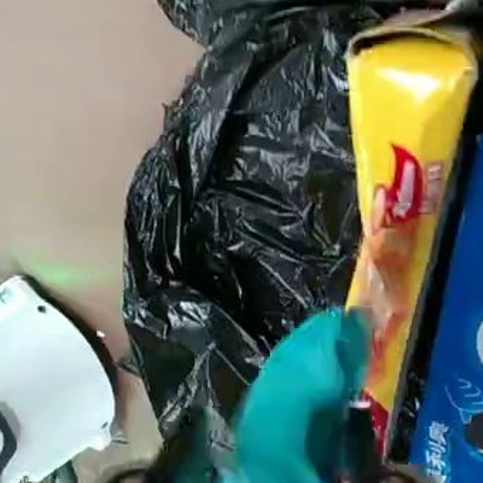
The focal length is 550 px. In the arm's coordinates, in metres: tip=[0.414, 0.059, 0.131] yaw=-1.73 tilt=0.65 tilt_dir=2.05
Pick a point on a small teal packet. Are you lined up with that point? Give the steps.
Small teal packet: at (283, 453)
Spot straight below the gripper: (277, 435)
Gap right in the image ~ 0.006 m
Gap up in the image ~ 0.001 m
Image right, in the arm's axes = (cos(yaw), sin(yaw)) = (cos(-1.73), sin(-1.73)) = (-0.159, -0.987)
Image up, in the arm's axes = (-sin(yaw), cos(yaw)) = (0.987, -0.159)
Move = gap right * image right + gap up * image up = 0.006 * (-0.159, -0.987) + 0.001 * (0.987, -0.159) = (0.000, -0.006) m
Goal = tip + move = (0.414, 0.059) + (0.000, -0.006) = (0.414, 0.053) m
Length of the move = sqrt(0.000**2 + (-0.006)**2) = 0.006 m
Lined up (within 0.02 m)? 0.006 < 0.02, so yes
